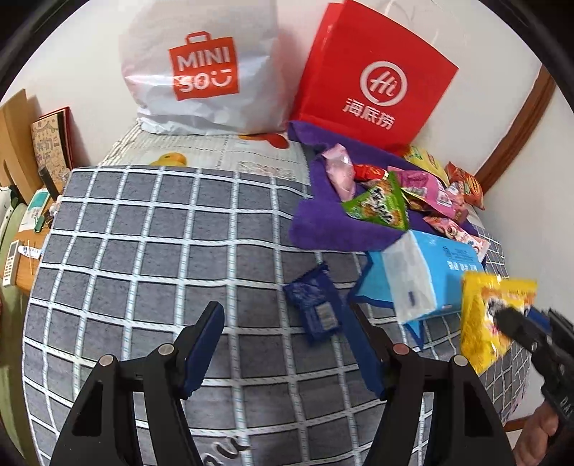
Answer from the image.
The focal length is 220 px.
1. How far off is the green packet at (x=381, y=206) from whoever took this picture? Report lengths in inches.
Approximately 9.0 in
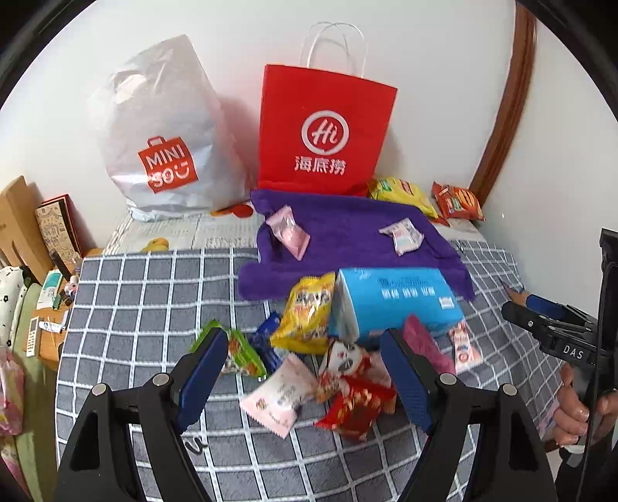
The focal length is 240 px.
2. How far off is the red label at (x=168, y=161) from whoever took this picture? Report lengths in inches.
Approximately 12.3 in
